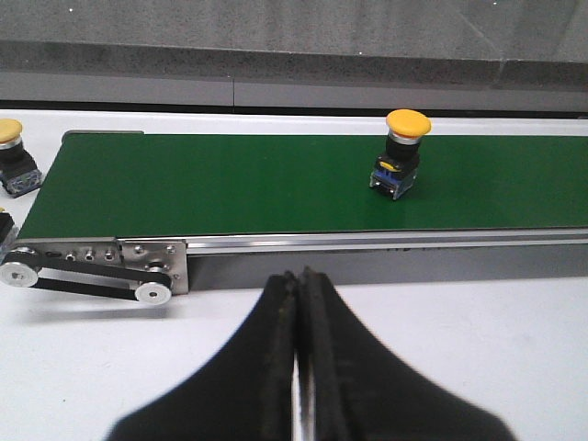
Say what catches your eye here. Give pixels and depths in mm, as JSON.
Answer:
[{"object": "yellow button", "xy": [406, 125], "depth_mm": 384}]

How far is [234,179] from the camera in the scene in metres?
0.425

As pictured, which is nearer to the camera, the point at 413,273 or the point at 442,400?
the point at 442,400

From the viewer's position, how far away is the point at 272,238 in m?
0.375

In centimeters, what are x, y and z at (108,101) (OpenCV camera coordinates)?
(-25.6, -13.6, 62.4)

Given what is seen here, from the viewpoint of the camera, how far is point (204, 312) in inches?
15.45

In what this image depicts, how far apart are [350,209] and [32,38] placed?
44.9cm

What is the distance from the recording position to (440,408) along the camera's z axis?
61 mm

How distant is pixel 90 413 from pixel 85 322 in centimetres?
8.0

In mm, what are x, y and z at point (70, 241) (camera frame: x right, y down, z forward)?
(-173, 32, 349)

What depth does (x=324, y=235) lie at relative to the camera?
1.251 ft

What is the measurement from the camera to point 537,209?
0.421m

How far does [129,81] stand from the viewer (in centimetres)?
60.2

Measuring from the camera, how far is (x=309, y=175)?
0.440 metres

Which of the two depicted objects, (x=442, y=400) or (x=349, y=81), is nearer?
(x=442, y=400)

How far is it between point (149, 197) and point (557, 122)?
2.021ft

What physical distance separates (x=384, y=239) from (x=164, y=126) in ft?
1.174

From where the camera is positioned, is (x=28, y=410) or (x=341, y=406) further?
(x=28, y=410)
